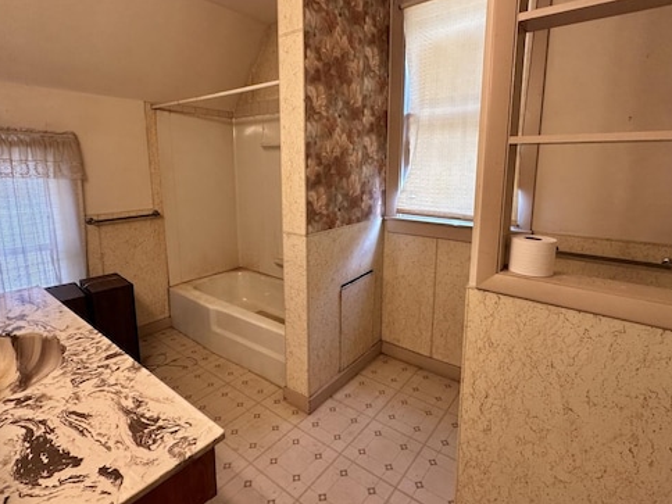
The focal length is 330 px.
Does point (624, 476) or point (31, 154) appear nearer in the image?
point (624, 476)

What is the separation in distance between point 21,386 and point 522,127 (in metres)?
2.42

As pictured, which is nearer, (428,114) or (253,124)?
(428,114)

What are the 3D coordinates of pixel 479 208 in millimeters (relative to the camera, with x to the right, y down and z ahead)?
(443, -140, 1015)

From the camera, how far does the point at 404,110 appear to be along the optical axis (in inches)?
85.4

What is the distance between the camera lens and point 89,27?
6.25ft

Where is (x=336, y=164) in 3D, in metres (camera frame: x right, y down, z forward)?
(0.01, -0.52, 1.89)

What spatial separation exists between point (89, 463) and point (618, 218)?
2157 millimetres

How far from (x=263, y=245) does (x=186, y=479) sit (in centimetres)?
252

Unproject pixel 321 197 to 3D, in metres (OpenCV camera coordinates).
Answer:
(-0.08, -0.31, 1.82)

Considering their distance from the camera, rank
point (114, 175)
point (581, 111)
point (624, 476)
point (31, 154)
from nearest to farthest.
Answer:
point (624, 476) < point (581, 111) < point (31, 154) < point (114, 175)

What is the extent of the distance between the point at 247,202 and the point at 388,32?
192cm

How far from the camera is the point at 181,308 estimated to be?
287 centimetres

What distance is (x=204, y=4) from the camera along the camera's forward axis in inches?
85.0

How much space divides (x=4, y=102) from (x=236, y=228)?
1.87 metres

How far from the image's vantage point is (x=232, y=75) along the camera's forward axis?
109 inches

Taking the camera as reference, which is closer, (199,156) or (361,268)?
(361,268)

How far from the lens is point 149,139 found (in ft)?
8.64

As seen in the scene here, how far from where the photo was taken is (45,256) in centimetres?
229

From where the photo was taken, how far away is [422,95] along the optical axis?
2.07 meters

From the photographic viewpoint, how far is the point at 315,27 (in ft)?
5.20

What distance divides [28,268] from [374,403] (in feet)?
7.88

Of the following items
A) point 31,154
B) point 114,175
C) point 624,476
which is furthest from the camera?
point 114,175
